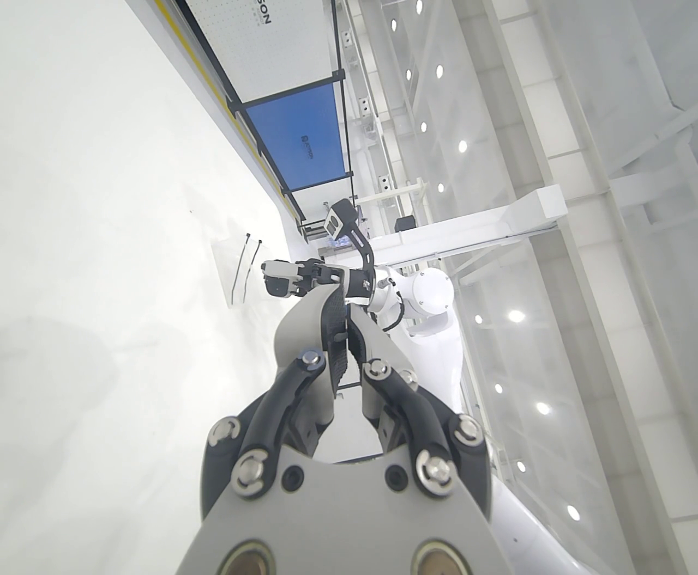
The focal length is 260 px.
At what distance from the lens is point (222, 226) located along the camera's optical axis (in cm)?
37.8

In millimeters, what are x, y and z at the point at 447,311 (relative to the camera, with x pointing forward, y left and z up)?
(389, -163, -10)

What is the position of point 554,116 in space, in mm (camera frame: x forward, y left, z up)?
(2479, -2184, 1968)

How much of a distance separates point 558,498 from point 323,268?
16.677 feet

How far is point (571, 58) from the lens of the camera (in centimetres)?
225.1

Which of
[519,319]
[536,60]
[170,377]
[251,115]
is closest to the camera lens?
[170,377]

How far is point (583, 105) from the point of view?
229.5 cm

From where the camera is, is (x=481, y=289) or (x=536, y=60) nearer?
(x=536, y=60)

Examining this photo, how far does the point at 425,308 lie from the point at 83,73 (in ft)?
1.381

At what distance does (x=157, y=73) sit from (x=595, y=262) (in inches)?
133.09

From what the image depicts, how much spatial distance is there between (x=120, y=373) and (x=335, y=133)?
2.845 m

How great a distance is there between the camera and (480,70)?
3195mm

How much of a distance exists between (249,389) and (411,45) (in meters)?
6.090

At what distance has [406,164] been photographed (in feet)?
16.256

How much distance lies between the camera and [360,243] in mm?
375

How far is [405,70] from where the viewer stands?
465.1 centimetres

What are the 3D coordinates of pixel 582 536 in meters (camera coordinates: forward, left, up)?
(2.982, -3.124, -3.030)

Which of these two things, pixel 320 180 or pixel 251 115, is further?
pixel 320 180

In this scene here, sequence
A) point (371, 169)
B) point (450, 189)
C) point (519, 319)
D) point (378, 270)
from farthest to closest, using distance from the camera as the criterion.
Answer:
point (371, 169)
point (450, 189)
point (519, 319)
point (378, 270)

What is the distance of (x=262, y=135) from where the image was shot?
7.695 feet

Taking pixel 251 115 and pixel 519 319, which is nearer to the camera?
pixel 251 115

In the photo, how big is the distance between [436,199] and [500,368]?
3192 millimetres

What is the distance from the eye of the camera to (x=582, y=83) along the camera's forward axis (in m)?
2.231
